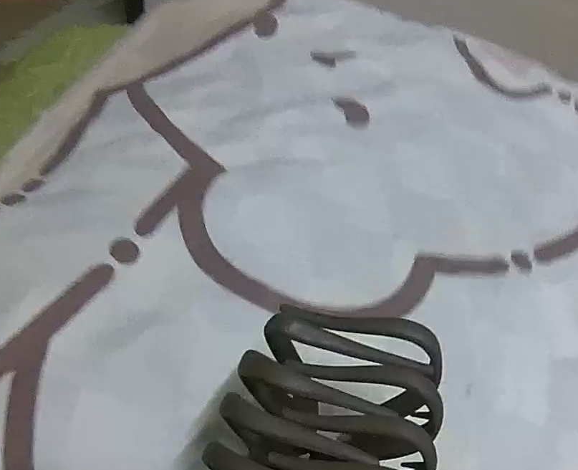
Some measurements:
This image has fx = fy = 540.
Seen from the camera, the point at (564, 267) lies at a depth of 10 inches.
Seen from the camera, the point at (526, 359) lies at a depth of 9 inches.
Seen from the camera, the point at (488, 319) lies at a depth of 9 inches.
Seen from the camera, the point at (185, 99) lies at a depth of 12 inches.
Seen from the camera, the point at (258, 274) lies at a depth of 9 inches.
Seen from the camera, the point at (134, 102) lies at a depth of 12 inches.
